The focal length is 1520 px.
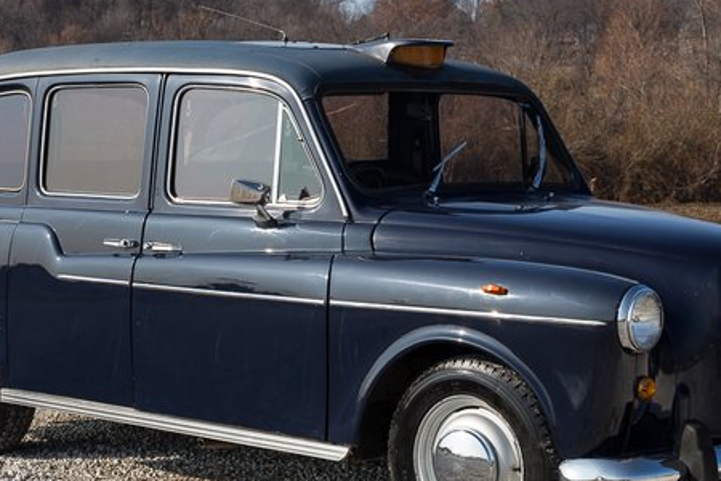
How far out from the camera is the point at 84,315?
702cm

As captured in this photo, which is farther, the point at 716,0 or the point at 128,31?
the point at 128,31

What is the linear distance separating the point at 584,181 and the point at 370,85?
4.39 ft

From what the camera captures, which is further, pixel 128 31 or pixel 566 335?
pixel 128 31

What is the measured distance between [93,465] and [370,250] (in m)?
2.29

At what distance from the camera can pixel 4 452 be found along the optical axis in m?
7.86

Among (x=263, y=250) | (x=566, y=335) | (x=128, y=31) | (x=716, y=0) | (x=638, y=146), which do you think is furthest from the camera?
(x=128, y=31)

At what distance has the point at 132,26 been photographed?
74.5 metres

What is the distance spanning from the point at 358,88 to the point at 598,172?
27.4 m

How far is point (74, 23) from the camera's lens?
3083 inches

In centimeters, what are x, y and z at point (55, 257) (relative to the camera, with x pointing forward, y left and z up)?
(717, 144, -8)

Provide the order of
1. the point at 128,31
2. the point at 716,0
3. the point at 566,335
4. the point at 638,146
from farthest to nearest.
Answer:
the point at 128,31
the point at 716,0
the point at 638,146
the point at 566,335

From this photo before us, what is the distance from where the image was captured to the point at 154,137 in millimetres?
7005

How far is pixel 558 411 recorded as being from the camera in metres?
5.49

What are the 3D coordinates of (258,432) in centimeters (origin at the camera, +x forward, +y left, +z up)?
(640, 43, -81)

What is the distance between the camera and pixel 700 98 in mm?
37761

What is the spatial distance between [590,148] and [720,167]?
2.86 meters

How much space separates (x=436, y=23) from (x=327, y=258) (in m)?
72.1

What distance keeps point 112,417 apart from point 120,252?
0.76 meters

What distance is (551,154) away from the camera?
24.5 ft

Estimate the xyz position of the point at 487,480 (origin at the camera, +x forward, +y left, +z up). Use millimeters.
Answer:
(5737, -482, -905)

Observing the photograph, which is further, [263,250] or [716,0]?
[716,0]

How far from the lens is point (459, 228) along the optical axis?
20.1 ft
